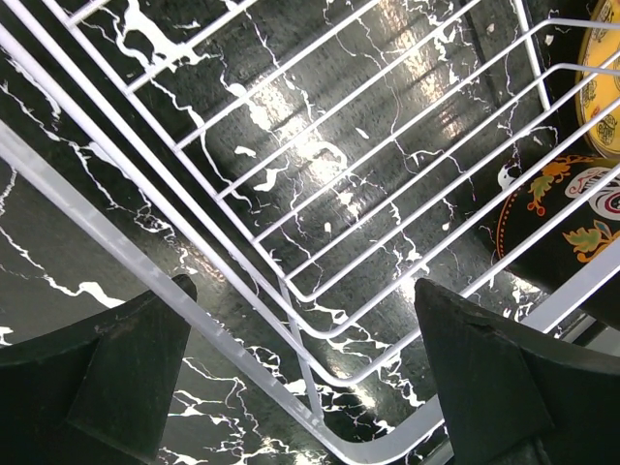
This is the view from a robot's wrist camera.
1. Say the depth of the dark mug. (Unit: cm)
About 22.1 centimetres.
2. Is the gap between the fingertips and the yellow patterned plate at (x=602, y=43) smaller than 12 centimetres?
No.
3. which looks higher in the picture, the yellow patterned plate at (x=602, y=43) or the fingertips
The yellow patterned plate at (x=602, y=43).
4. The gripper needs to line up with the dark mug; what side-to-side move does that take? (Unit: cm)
Right: 16.2 centimetres.
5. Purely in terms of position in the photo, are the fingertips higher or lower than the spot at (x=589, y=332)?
Higher.
